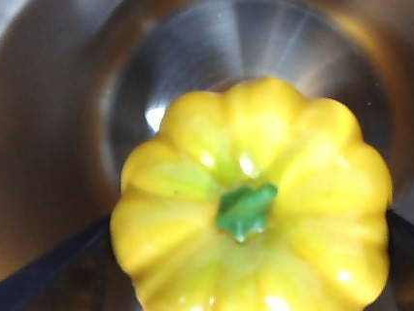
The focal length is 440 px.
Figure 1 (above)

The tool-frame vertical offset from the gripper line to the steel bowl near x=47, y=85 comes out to 3 cm up.
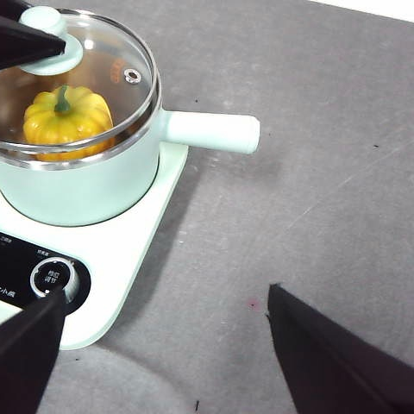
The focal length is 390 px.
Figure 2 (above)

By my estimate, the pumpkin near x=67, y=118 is 33 cm from the camera.
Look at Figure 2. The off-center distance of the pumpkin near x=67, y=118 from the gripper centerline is 8 cm left.
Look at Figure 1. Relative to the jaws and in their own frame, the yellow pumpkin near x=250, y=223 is 0 cm left, 2 cm up and 2 cm back.
